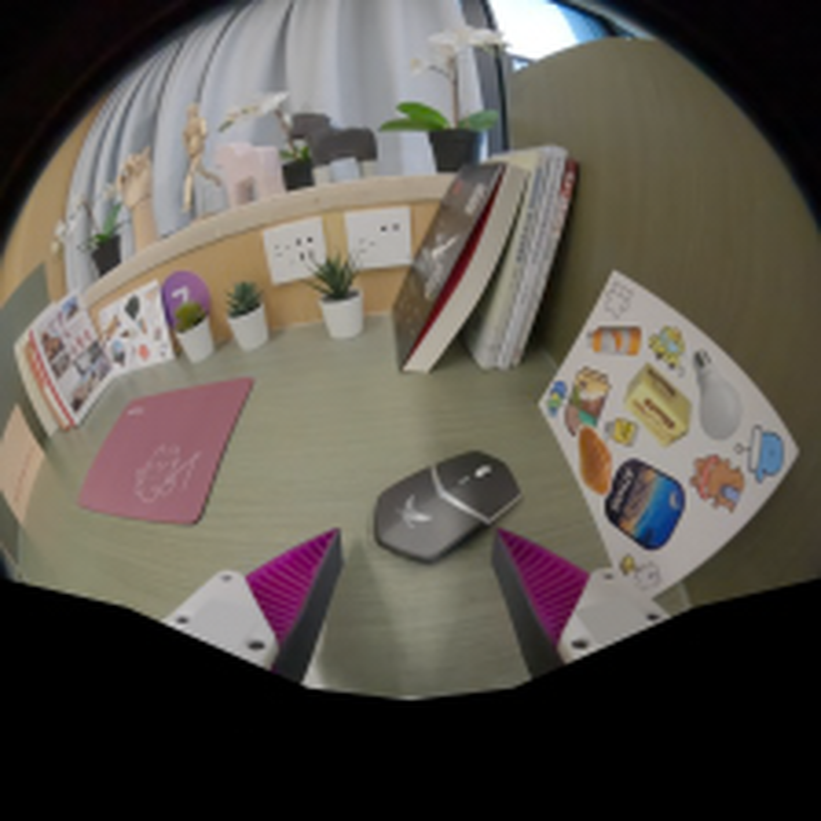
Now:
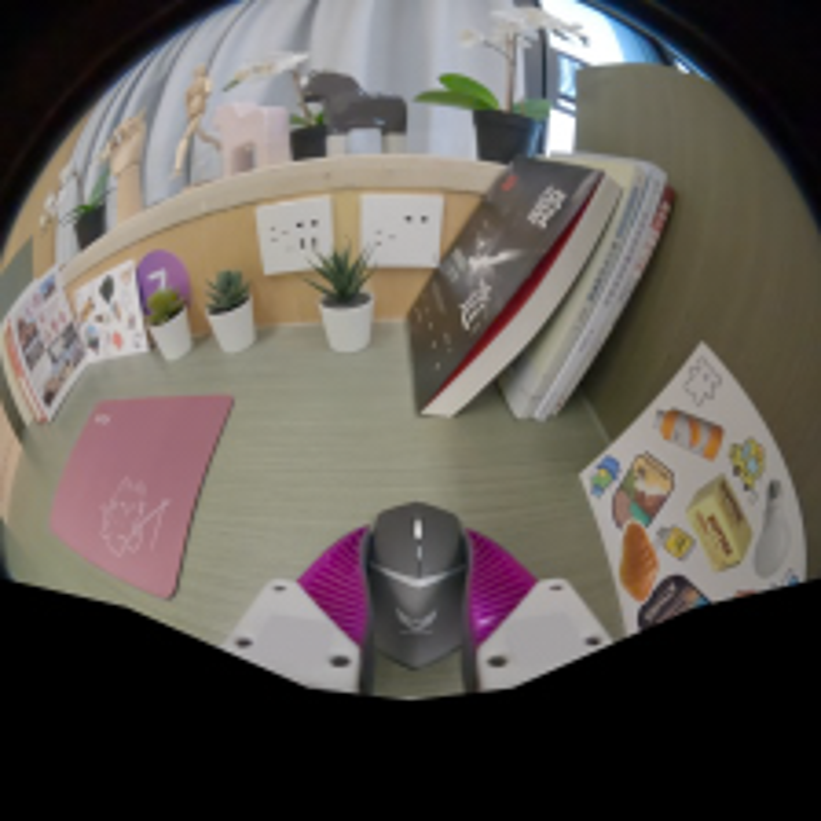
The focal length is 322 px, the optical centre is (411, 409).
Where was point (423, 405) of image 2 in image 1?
[403, 363]
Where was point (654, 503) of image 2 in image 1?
[597, 405]
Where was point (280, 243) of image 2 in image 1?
[284, 257]
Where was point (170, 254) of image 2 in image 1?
[191, 274]
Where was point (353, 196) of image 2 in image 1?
[339, 215]
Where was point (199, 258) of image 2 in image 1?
[217, 275]
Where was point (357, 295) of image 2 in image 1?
[348, 290]
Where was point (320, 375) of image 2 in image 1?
[323, 356]
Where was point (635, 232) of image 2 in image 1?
[546, 202]
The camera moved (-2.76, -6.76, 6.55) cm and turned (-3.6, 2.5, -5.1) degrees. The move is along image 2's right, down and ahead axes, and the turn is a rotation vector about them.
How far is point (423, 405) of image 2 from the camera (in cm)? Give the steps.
In image 1: (403, 363)
Lens distortion: small
Corrected for the turn = (403, 363) rotated by (3.6, -2.5, 5.1) degrees = (394, 341)
Disparity in y = 341 - 405 = -64 px
Pixels from centre = 341 - 409 = -68 px
Depth = (focal length * move down - pixels from centre * move ahead) / disparity = (322 * (-6.76) - (-68) * 6.55) / (-64) = (-2176.72 - (-445.4)) / (-64) = -1731.32 / (-64) = 27.1 cm
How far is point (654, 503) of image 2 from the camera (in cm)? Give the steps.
In image 1: (597, 405)
Lens distortion: too large to triangulate
Depth: about 16.1 cm
